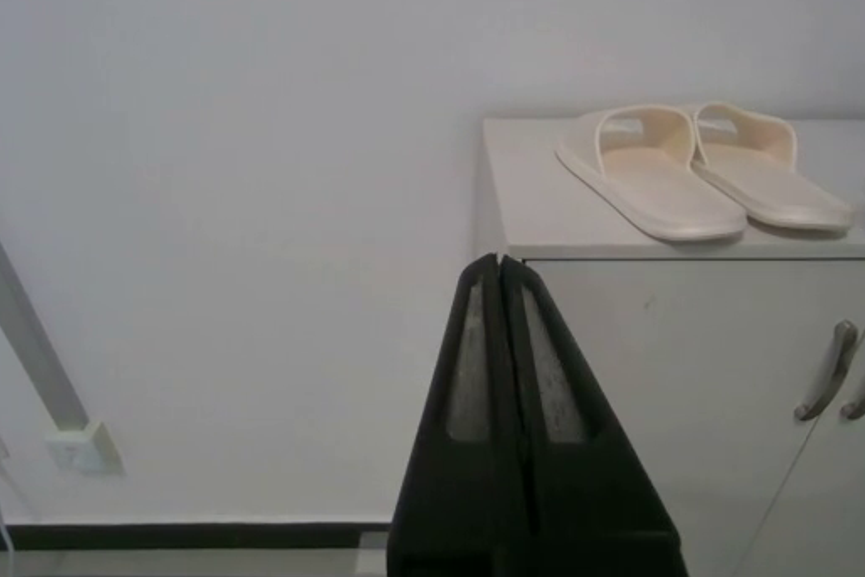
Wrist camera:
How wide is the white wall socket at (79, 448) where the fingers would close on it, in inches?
roughly 2.3 in
